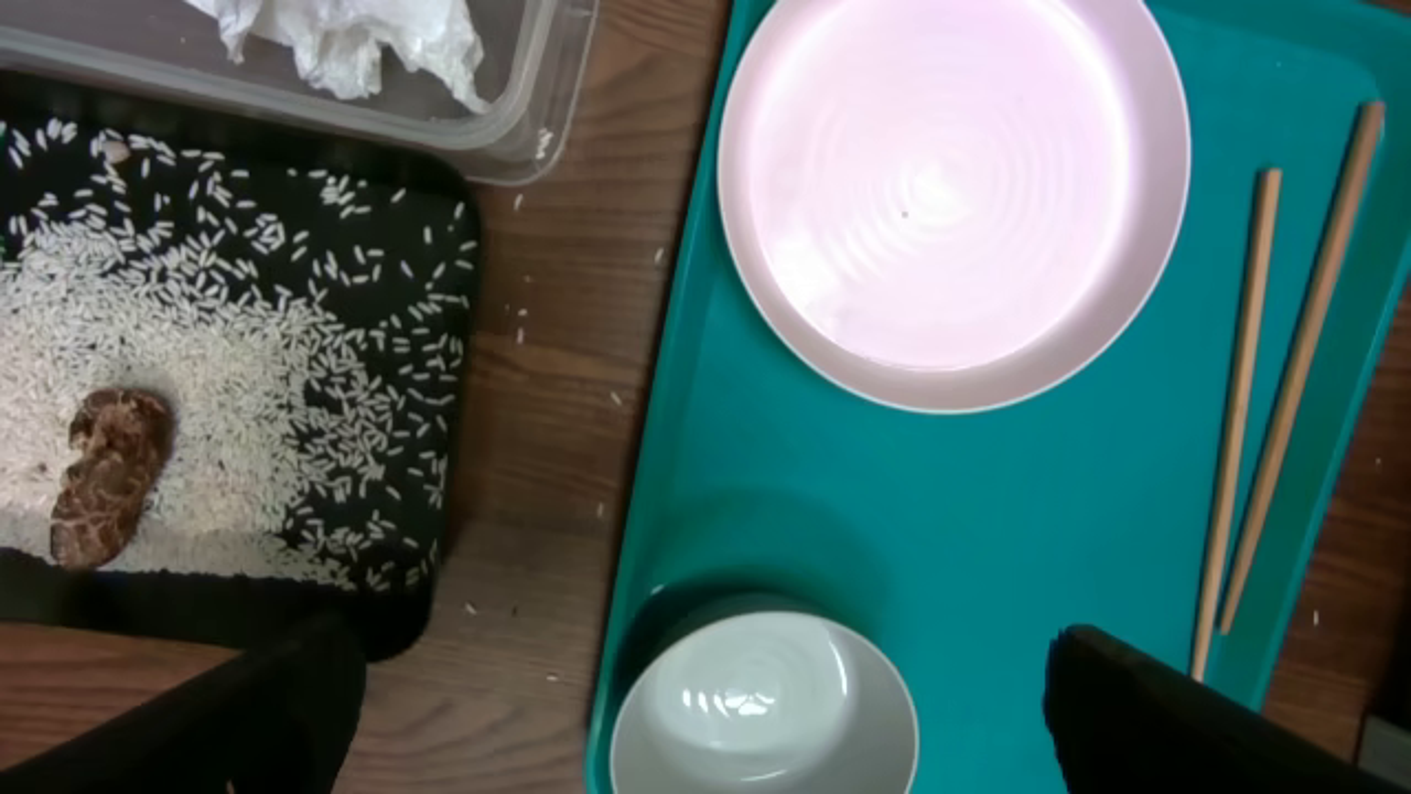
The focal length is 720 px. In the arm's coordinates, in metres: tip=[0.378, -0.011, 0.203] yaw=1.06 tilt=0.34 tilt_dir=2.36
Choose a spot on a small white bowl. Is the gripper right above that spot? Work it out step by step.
Small white bowl: at (766, 709)
Where the gripper would land: (658, 419)
Offset right in the image ≈ 0.049 m
Offset up in the image ≈ -0.133 m
Image right, in the arm's axes = (cos(yaw), sin(yaw)) = (cos(1.06), sin(1.06)) = (0.489, 0.872)
Image up, in the arm's axes = (-sin(yaw), cos(yaw)) = (-0.872, 0.489)
Move = offset right × image right + offset up × image up = 0.049 × (0.489, 0.872) + (-0.133) × (-0.872, 0.489) = (0.140, -0.022) m
Target = tip + move = (0.378, -0.011) + (0.140, -0.022) = (0.518, -0.033) m
Length of the move = √(0.140² + (-0.022)²) = 0.142 m
Lined up (within 0.02 m)? 0.142 ≥ 0.02, so no
